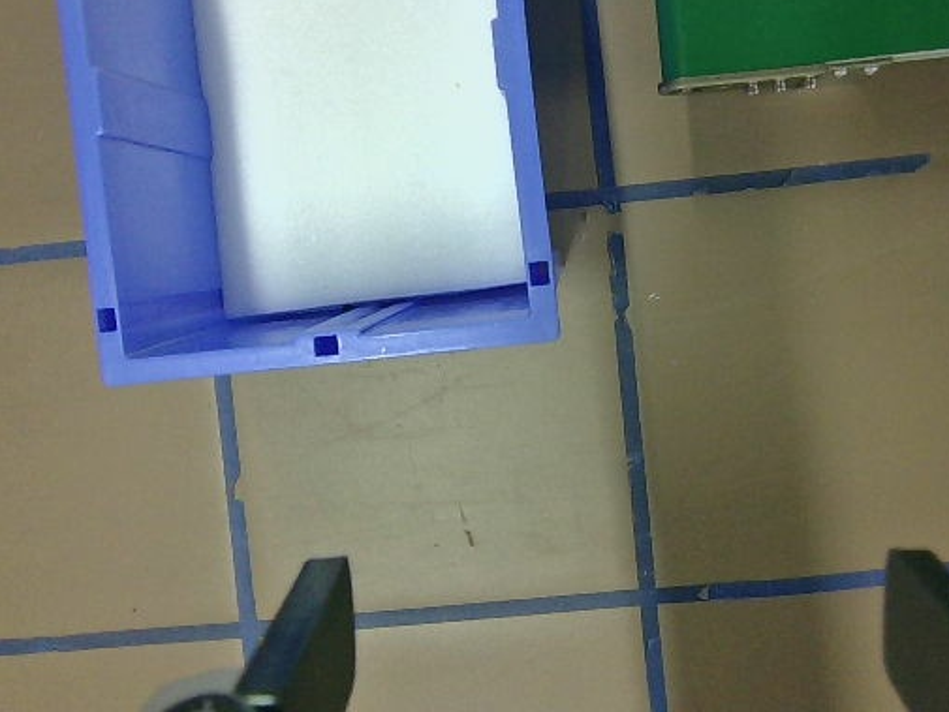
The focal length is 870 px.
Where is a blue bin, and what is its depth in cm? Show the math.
Pixel: (140, 119)
Edges: (72, 100), (526, 55)
Apparent size = √((526 − 72)² + (100 − 55)²) = 456 px
Actual size ≈ 20.2 cm
Depth = focal length × actual size ÷ apparent size = 870 × 20.2 ÷ 456 = 38.5 cm
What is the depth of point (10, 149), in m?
0.522
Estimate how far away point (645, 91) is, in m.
0.502
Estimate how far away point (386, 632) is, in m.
0.528
